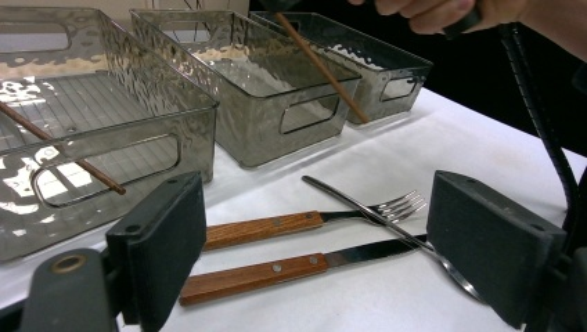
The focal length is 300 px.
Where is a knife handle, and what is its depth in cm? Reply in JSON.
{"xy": [216, 285], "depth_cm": 18.4}
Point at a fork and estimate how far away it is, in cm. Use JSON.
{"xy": [231, 234], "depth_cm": 21.4}
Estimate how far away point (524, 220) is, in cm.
6.8
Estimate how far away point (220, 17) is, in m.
0.464
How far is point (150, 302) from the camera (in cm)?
6.2
